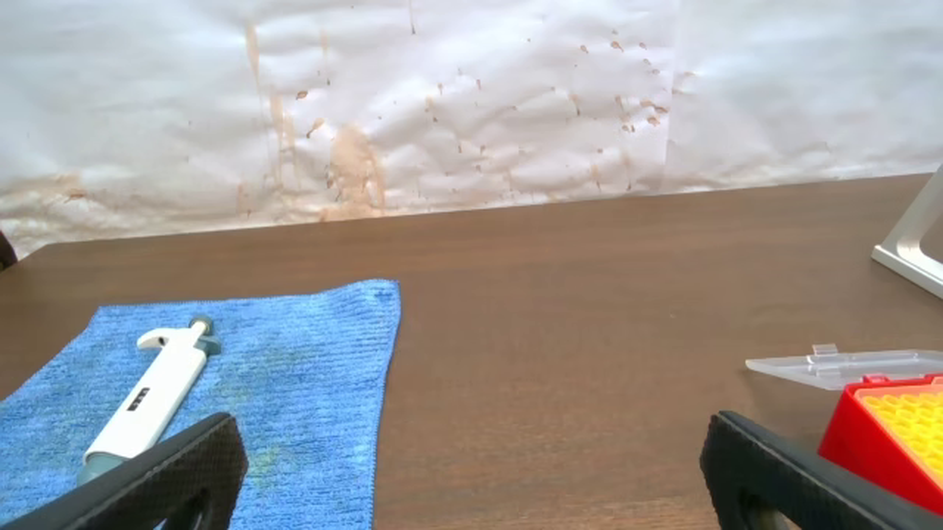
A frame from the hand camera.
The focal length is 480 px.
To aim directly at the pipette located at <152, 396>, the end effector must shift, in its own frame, down.
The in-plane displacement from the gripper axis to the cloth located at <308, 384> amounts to 12.7 cm to the left and 16.3 cm down.
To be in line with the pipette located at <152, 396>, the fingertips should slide 22.2 cm to the left.
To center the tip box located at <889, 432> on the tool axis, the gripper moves 19.2 cm to the right and 9.2 cm down.
